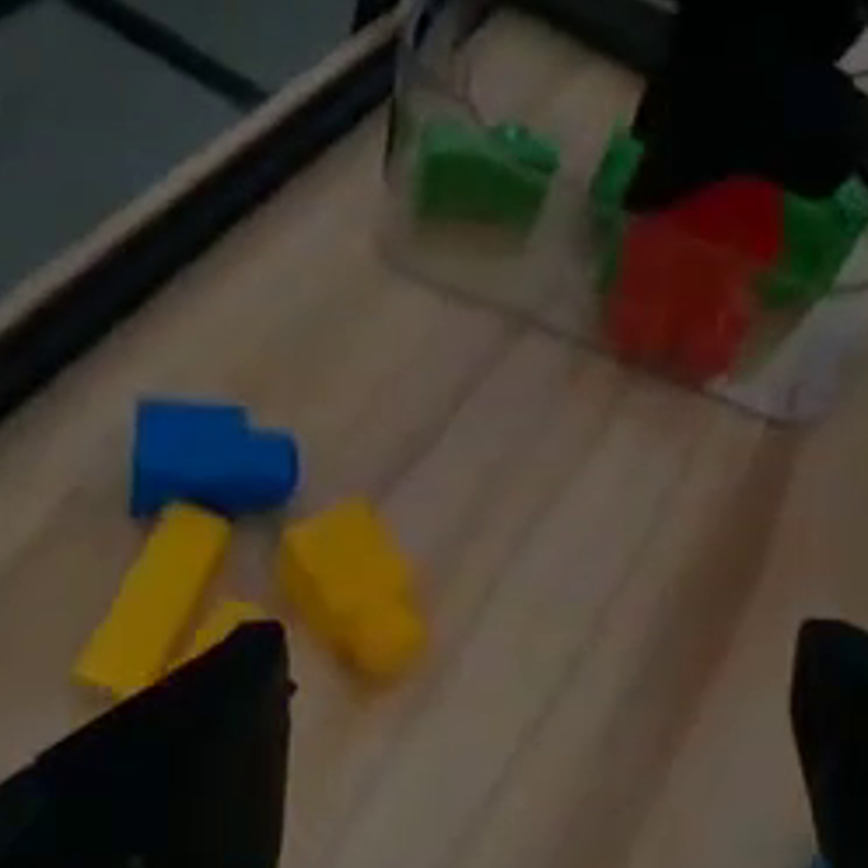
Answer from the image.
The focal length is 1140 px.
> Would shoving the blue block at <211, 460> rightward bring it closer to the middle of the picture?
yes
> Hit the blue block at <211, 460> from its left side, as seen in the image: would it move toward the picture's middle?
yes
